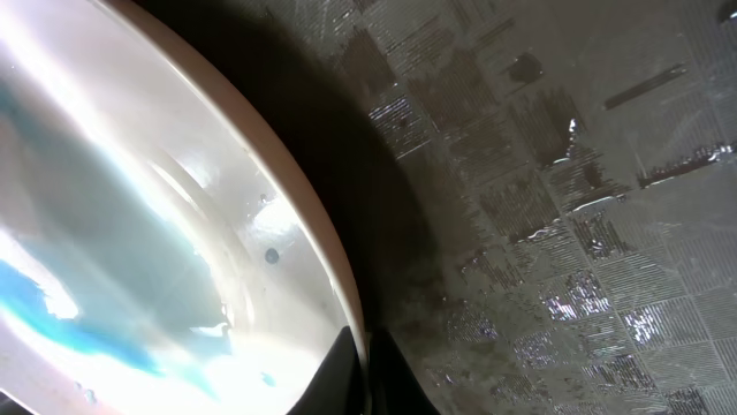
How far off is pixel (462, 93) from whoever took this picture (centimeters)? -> About 6.4 centimeters.
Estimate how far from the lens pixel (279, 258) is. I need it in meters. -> That's 0.090 meters.
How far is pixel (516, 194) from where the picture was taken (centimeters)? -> It's about 7.0 centimeters away.
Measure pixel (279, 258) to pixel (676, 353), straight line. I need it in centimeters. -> It's about 8.7 centimeters.
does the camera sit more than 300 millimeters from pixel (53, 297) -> no
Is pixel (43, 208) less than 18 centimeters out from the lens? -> yes
